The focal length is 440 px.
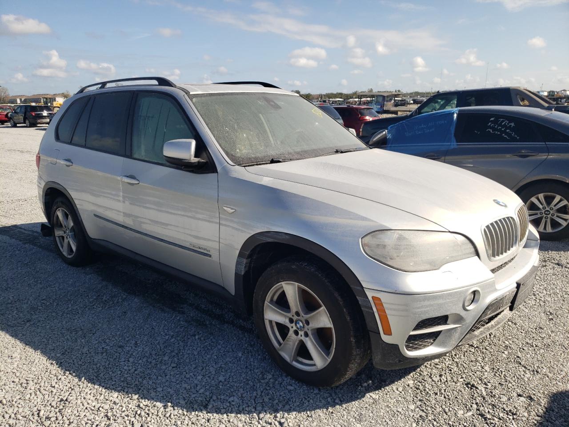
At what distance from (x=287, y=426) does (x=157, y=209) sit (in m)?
1.82

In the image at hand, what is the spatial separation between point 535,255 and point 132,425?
2.73 meters

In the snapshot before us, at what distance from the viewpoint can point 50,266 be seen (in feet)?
15.6

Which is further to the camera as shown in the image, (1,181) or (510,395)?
(1,181)

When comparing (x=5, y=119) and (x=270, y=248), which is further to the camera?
(x=5, y=119)

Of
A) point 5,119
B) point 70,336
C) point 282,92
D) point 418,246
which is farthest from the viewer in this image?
point 5,119

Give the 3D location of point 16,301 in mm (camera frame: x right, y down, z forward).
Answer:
(-2406, 789, 3941)

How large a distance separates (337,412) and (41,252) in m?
4.24

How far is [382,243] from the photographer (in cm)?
227

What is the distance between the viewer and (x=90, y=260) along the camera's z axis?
15.3 feet

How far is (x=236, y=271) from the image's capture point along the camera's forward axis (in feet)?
9.43

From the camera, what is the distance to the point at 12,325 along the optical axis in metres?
3.52

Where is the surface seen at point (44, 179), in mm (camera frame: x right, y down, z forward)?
(-2582, -370, 4715)

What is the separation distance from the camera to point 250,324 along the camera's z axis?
136 inches

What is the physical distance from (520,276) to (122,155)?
10.2ft

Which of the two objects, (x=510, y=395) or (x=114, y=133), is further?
(x=114, y=133)

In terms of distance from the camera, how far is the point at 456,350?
3.06m

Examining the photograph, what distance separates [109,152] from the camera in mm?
3881

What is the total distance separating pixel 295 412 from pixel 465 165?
4.24m

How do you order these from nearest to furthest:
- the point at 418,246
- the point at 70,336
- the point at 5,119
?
the point at 418,246, the point at 70,336, the point at 5,119

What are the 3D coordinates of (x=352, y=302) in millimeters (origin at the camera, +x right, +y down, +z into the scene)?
(369, 480, 2373)

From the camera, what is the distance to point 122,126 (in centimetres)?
381

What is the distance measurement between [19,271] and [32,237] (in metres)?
1.31
